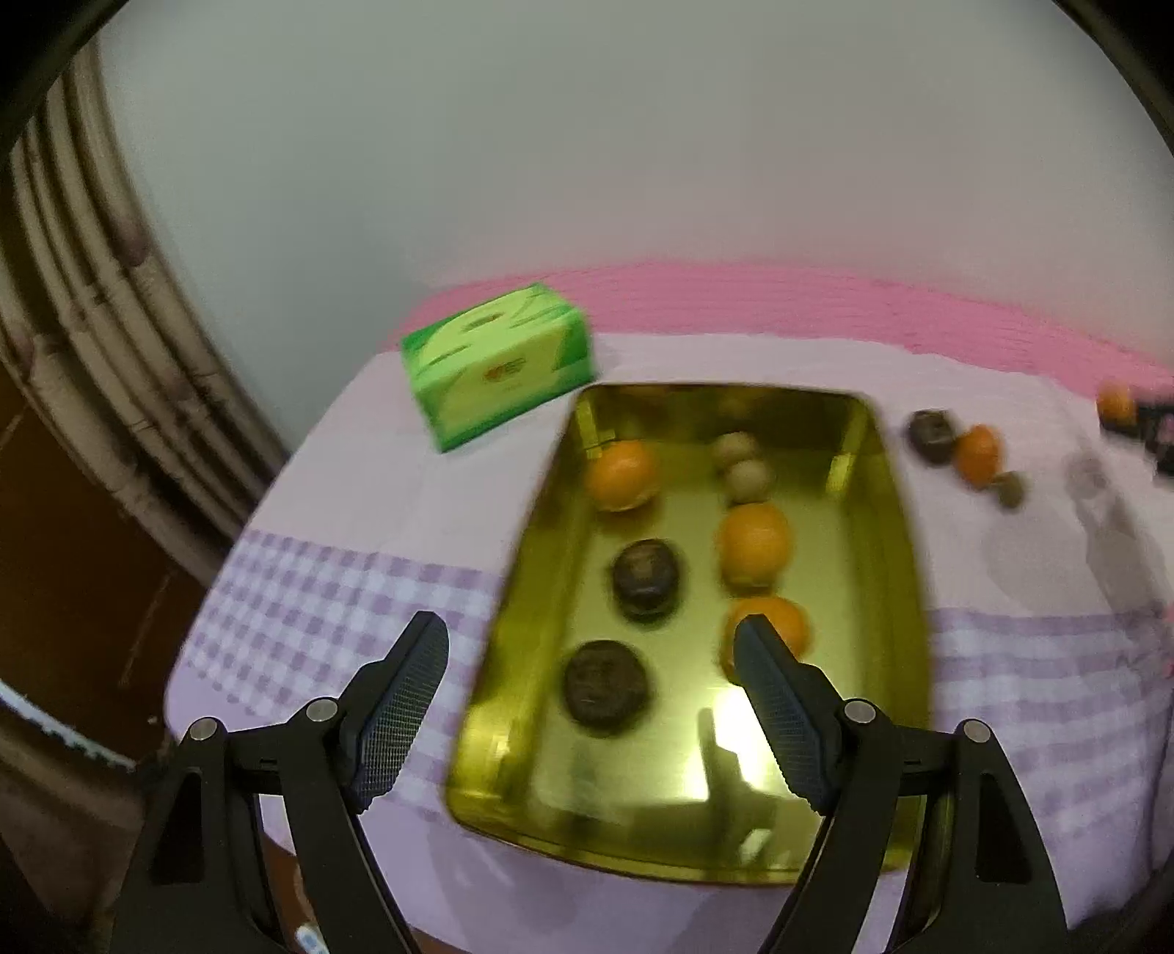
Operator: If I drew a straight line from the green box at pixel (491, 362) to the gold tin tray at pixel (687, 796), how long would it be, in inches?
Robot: Roughly 10.8 inches.
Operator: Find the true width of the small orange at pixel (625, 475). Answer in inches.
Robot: Roughly 1.5 inches.
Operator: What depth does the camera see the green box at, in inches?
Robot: Roughly 11.4 inches.
